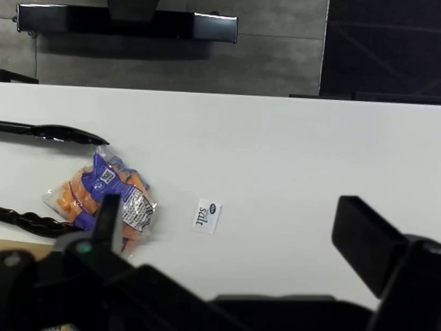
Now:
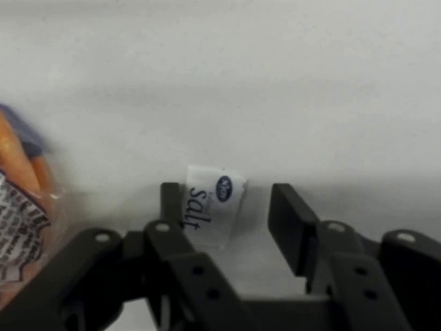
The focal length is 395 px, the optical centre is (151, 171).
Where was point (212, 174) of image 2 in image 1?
[208, 202]
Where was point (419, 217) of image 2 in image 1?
[290, 225]
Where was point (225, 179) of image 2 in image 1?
[213, 204]
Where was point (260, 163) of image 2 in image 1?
[226, 198]
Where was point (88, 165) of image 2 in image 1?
[162, 196]
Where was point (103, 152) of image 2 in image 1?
[168, 191]
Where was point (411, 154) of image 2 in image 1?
[283, 198]
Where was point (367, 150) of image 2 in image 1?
[266, 196]
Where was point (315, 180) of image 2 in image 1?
[247, 206]
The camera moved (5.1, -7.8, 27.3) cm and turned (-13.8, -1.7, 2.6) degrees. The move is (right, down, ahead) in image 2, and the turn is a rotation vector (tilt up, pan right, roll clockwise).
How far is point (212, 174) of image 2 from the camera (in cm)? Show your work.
In image 1: (208, 202)
Lens distortion: small
With the camera's turn undone = (208, 202) rotated by (13.8, 1.7, -2.6) degrees = (220, 103)
Parallax in y = 103 - 174 = -71 px
Pixels from centre = 103 - 171 = -68 px
Depth = (focal length · move down - pixels from centre · move ahead) / parallax = (395 · (-7.8) - (-68) · 27.3) / (-71) = (-3081 - (-1856.4)) / (-71) = -1224.6 / (-71) = 17.2 cm
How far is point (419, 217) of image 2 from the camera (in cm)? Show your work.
In image 1: (290, 225)
Lens distortion: small
With the camera's turn undone = (290, 225) rotated by (13.8, 1.7, -2.6) degrees = (303, 123)
Parallax in x = 303 - 419 = -116 px
Pixels from centre = 303 - 151 = 152 px
Depth = (focal length · move right - pixels from centre · move ahead) / parallax = (395 · 5.1 - 152 · 27.3) / (-116) = (2014.5 - 4149.6) / (-116) = -2135.1 / (-116) = 18.4 cm
